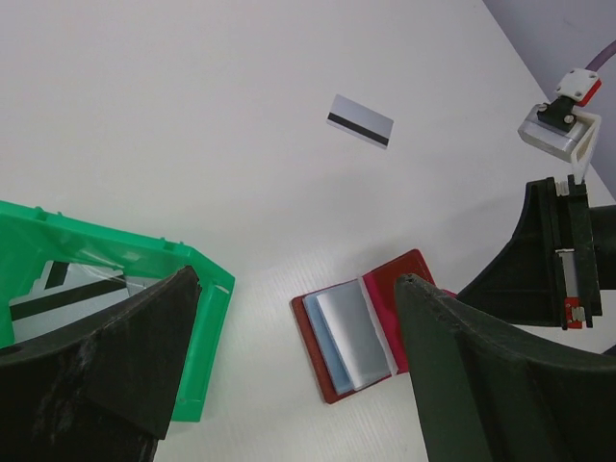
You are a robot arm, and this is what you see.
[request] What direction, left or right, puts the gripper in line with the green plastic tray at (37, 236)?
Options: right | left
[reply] left
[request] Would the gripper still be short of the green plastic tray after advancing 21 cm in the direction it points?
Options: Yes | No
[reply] No
